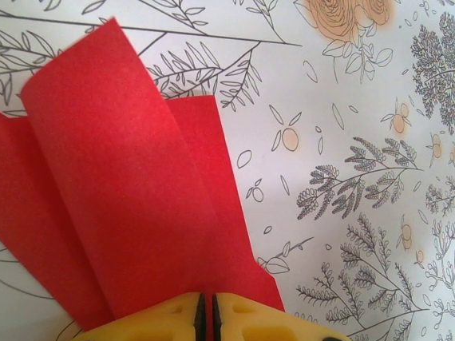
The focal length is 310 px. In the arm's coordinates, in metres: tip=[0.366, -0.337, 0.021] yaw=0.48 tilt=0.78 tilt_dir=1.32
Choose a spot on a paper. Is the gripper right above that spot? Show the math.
Paper: pixel (120, 200)
Going straight down, the gripper lands at: (200, 303)
Offset right in the image ≈ -0.028 m
Offset up in the image ≈ 0.030 m
Image right, in the arm's axes = (cos(yaw), sin(yaw)) = (cos(0.48), sin(0.48)) = (0.887, 0.462)
Image up, in the arm's axes = (-sin(yaw), cos(yaw)) = (-0.462, 0.887)
Move = offset right × image right + offset up × image up = -0.028 × (0.887, 0.462) + 0.030 × (-0.462, 0.887) = (-0.039, 0.014) m
Goal = tip + move = (0.366, -0.337) + (-0.039, 0.014) = (0.327, -0.323) m
Length of the move = √((-0.039)² + 0.014²) = 0.041 m
Lined up (within 0.02 m)? 0.041 ≥ 0.02, so no
